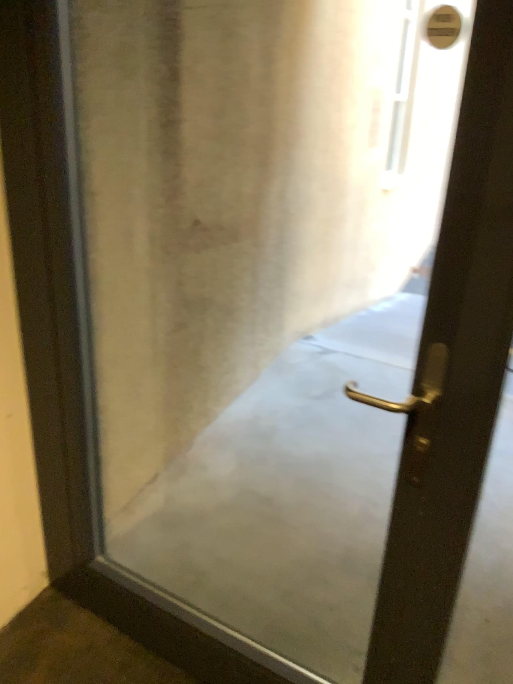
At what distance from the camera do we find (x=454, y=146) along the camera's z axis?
88 centimetres

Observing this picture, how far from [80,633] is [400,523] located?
1165mm

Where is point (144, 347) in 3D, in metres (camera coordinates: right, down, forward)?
(-0.40, 0.05, 2.10)

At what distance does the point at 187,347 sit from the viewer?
8.84 ft

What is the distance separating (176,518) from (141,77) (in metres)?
1.60

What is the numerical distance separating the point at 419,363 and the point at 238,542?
54.7 inches

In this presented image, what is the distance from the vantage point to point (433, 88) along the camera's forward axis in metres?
3.02

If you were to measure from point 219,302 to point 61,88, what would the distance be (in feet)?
5.33

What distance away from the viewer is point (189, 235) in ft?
7.65

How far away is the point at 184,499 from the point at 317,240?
2110 millimetres

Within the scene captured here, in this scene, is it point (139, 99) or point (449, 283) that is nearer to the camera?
point (449, 283)

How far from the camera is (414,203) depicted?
3209 mm

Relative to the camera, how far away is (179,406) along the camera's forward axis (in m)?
2.63

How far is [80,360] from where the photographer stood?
155 centimetres

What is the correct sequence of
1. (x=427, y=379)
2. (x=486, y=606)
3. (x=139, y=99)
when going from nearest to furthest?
(x=427, y=379)
(x=139, y=99)
(x=486, y=606)

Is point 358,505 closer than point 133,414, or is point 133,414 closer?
point 133,414

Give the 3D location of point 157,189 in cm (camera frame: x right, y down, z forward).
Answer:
(-35, -52, 209)

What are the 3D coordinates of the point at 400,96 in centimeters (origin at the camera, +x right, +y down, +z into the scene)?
(77, -126, 304)

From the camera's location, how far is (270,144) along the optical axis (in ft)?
10.4

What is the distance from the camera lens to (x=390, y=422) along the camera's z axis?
3.06 meters

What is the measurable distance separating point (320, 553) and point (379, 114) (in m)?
2.26

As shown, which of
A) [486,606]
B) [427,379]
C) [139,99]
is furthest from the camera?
[486,606]

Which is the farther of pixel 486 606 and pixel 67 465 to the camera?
pixel 486 606
